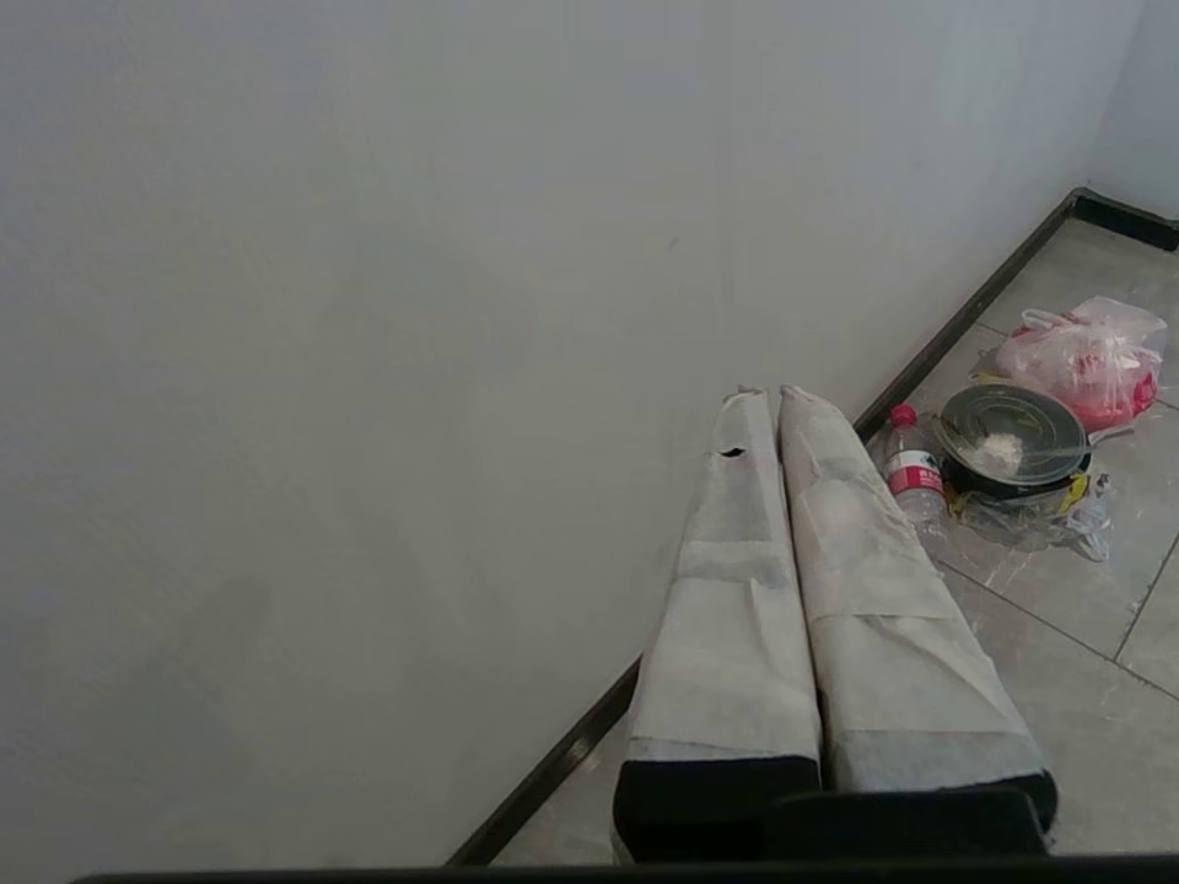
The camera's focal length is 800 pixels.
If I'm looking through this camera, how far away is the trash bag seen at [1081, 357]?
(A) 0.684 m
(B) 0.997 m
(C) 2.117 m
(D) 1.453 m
B

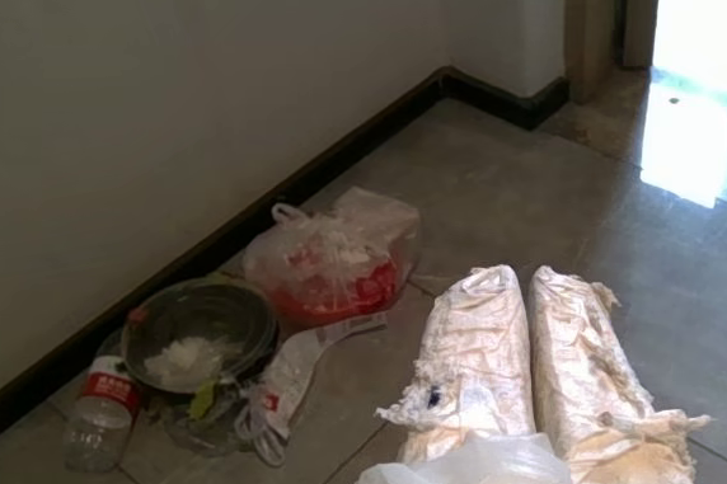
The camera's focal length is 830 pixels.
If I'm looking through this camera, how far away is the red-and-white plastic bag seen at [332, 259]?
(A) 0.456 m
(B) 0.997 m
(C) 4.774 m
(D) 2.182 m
B

